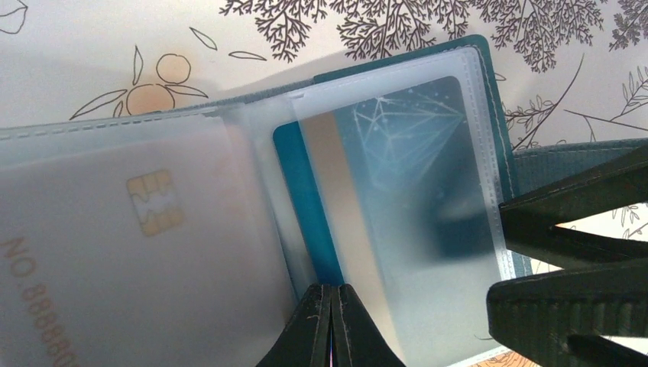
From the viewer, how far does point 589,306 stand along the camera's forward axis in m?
0.06

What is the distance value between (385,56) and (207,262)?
0.259ft

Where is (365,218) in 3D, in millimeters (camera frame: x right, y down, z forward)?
(11, 10, 93)

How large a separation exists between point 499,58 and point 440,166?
0.05 m

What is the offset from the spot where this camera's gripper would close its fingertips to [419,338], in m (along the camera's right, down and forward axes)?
(0.027, 0.013, 0.005)

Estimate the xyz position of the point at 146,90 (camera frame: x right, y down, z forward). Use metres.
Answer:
(-0.046, -0.024, 0.085)

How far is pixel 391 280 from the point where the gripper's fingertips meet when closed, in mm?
18

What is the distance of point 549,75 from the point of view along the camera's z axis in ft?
0.39

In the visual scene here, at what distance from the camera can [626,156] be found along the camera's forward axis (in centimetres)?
8.7

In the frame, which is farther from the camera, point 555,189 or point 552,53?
point 552,53

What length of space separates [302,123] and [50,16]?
6.5 cm

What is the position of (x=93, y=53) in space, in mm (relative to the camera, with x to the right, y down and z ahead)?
(-58, -32, 81)

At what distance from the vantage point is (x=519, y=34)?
0.376 feet

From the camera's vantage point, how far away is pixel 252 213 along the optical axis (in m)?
0.09

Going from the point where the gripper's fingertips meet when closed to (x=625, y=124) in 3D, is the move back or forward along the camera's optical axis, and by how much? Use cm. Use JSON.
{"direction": "forward", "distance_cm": 3.6}

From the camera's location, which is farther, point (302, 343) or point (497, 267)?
point (497, 267)

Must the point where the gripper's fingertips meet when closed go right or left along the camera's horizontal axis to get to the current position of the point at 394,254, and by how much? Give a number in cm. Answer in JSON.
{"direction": "right", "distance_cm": 1.8}

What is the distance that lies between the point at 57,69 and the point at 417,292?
0.367ft

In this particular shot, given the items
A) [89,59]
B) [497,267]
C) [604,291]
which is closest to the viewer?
[604,291]

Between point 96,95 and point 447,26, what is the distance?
0.10 metres

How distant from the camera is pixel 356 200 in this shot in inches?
3.62

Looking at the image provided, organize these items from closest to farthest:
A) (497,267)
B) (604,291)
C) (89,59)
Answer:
(604,291), (89,59), (497,267)

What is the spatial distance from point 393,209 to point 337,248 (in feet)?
0.06

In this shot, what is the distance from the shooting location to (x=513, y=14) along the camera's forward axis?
113 millimetres

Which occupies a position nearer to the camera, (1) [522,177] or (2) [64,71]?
(2) [64,71]

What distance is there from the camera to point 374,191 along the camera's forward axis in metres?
0.09

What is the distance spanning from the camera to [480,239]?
0.328 ft
